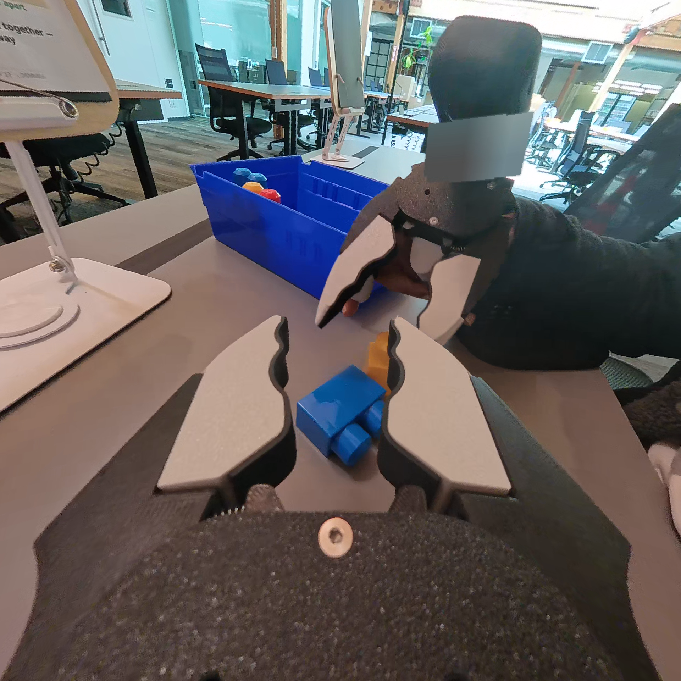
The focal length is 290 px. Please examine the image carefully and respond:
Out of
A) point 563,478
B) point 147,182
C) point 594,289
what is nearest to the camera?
point 563,478

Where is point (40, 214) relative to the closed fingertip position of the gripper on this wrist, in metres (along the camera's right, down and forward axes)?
(-0.292, -0.114, 0.136)

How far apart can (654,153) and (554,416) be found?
1.14m

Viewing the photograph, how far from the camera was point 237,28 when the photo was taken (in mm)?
4944

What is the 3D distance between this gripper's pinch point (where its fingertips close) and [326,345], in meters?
0.17

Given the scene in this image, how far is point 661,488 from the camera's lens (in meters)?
0.23

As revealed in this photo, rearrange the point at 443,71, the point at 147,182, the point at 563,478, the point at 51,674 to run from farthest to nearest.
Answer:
the point at 147,182, the point at 443,71, the point at 563,478, the point at 51,674

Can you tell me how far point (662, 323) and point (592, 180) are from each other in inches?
184.22

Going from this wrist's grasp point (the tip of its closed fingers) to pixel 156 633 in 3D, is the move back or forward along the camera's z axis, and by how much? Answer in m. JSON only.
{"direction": "back", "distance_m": 0.105}

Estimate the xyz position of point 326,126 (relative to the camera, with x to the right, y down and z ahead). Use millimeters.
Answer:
(-234, -3492, 4661)

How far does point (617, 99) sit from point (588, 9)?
1438 mm

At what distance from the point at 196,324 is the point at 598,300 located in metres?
0.43

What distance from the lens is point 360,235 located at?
212 millimetres

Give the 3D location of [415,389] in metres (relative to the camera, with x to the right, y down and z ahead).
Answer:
(0.023, 0.015, 0.086)

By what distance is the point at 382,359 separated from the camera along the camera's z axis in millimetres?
245

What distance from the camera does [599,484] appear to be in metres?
0.23

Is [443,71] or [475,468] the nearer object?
[475,468]

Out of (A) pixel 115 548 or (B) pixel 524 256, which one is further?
(B) pixel 524 256

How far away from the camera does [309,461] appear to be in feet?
0.70

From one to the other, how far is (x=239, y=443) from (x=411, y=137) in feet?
12.01

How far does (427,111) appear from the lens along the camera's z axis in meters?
3.06

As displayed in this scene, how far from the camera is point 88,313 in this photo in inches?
11.56

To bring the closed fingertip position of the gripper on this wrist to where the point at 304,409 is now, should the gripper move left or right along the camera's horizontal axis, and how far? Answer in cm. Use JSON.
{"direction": "left", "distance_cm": 2.6}

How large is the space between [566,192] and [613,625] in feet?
16.72

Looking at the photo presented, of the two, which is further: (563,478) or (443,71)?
(443,71)

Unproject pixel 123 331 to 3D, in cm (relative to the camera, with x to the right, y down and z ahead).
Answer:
(-21.9, -0.9, 28.7)

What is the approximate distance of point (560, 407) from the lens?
284mm
